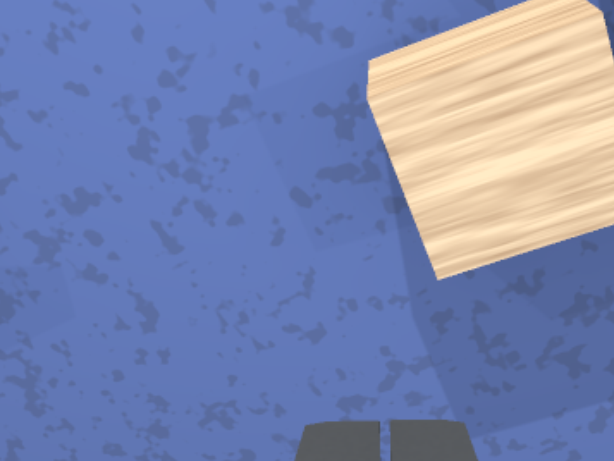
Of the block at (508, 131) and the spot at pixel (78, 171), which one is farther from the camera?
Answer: spot at pixel (78, 171)
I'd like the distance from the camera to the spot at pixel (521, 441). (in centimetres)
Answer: 16.9
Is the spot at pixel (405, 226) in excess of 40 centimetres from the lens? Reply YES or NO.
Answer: NO
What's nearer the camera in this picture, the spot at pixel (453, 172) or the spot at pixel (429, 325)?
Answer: spot at pixel (453, 172)
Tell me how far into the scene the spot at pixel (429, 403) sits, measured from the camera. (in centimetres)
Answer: 16.7
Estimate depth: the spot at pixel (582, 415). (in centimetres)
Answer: 16.5
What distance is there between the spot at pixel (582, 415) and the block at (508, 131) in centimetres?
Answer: 8.3
